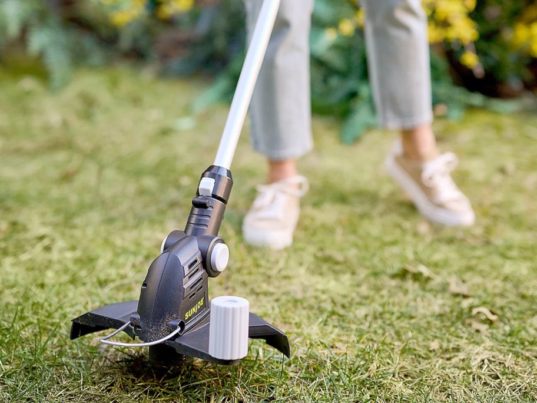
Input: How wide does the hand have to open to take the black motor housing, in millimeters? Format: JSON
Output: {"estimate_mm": 89}
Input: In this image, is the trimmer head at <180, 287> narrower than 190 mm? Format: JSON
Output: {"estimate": false}
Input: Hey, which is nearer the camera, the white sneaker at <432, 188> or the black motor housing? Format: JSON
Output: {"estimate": "black motor housing"}
